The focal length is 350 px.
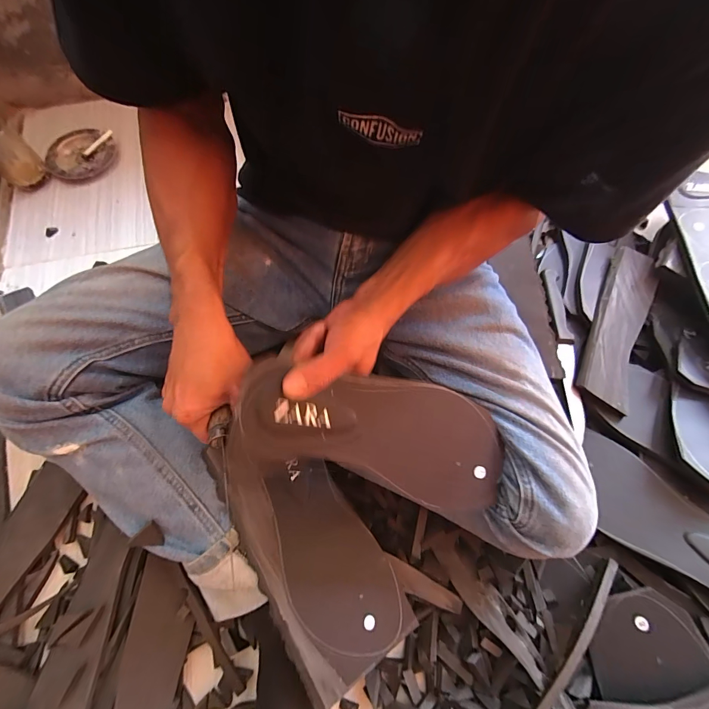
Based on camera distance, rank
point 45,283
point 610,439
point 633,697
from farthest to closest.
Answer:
point 45,283
point 610,439
point 633,697

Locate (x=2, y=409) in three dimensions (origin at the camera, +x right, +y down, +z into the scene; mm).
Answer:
(-309, 48, 310)

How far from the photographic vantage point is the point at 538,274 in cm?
53.0

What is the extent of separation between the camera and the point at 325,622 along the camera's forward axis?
332 mm

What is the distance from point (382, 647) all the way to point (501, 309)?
1.201 feet

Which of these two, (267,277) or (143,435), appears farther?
(267,277)

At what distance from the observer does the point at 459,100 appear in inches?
13.71

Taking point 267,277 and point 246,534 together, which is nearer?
point 246,534

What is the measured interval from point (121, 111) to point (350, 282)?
0.637 metres

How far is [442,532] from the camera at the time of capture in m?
0.393

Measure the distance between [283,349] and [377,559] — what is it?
0.860 feet

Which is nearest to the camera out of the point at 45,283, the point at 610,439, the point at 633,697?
the point at 633,697

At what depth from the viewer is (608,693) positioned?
12.97 inches

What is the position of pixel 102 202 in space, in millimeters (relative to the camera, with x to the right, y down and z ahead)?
(-430, -259, 604)

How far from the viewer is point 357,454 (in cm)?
29.4

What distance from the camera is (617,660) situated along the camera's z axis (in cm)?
33.8

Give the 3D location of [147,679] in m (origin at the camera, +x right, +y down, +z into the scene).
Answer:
(-0.204, 0.320, 0.348)

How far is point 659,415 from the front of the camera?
0.438m

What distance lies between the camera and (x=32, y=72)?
63.8 cm

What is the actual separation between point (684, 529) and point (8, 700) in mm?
714

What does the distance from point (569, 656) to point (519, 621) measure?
0.151 feet

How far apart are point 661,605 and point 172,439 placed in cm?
51.1
